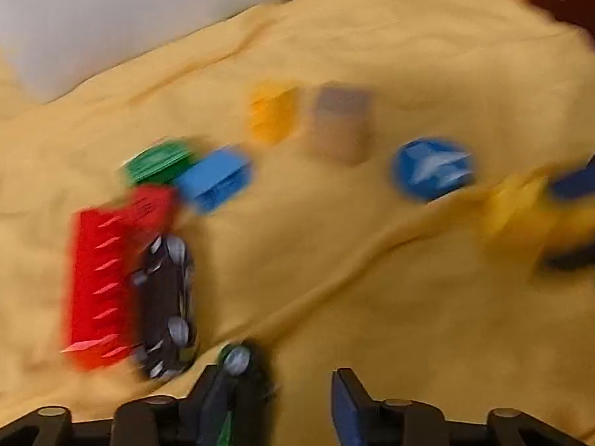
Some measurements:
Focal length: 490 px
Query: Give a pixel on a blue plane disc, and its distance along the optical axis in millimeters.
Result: (x=433, y=170), 228 mm
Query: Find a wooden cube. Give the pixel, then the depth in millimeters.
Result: (x=340, y=124), 232 mm
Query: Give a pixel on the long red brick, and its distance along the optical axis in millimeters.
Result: (x=99, y=282), 196 mm
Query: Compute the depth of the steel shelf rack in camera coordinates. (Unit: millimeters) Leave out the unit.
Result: steel shelf rack not visible
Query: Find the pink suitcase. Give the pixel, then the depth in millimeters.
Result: not in view
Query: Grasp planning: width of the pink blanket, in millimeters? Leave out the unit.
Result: not in frame
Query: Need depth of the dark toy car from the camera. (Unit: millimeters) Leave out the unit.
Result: 198
